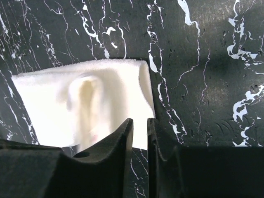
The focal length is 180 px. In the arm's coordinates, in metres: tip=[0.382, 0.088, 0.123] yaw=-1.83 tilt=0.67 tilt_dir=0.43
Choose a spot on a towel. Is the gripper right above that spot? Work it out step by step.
Towel: at (57, 103)
Going straight down, the gripper lands at: (177, 86)
Offset right in the picture ~ -0.219 m
Offset up in the picture ~ -0.057 m
Picture right, in the arm's axes = (cos(yaw), sin(yaw)) = (cos(-1.83), sin(-1.83)) = (-0.256, -0.967)
Picture up, in the arm's axes = (-sin(yaw), cos(yaw)) = (0.967, -0.256)
Move = offset right * picture right + offset up * picture up = -0.219 * (-0.256, -0.967) + (-0.057) * (0.967, -0.256) = (0.001, 0.226) m
Target = tip + move = (0.382, 0.088) + (0.001, 0.226) = (0.383, 0.314) m
Distance to move = sqrt(0.001**2 + 0.226**2) = 0.226 m
Lined up (within 0.02 m)? 0.226 >= 0.02, so no
